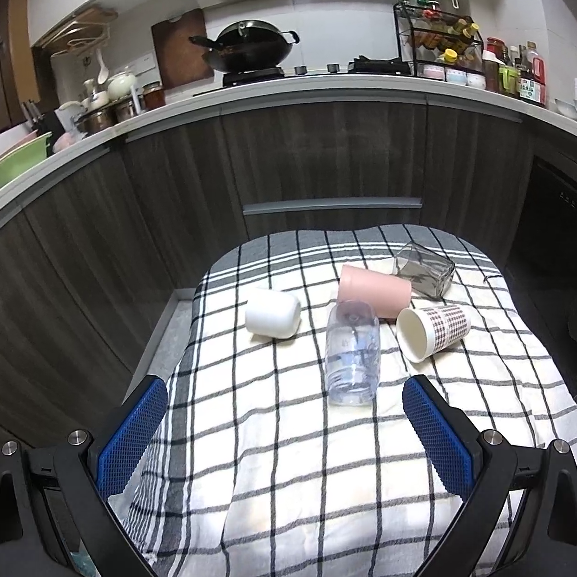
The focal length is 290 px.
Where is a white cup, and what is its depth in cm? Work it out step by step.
Pixel: (273, 313)
Endpoints: (269, 337), (276, 290)
Size in the image = √((276 - 269)² + (337 - 290)²) = 48 px
Actual size ≈ 6.6 cm
Distance from the camera = focal length × actual size / size in the image = 290 × 6.6 / 48 = 39.9 cm
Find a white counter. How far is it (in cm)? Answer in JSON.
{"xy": [335, 86], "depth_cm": 59.4}
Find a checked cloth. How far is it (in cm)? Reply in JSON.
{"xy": [288, 469], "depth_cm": 27.4}
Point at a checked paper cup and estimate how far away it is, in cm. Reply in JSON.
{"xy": [432, 332], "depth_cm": 31.6}
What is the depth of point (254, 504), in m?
0.245
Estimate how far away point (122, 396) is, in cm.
79.4
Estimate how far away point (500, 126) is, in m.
0.572
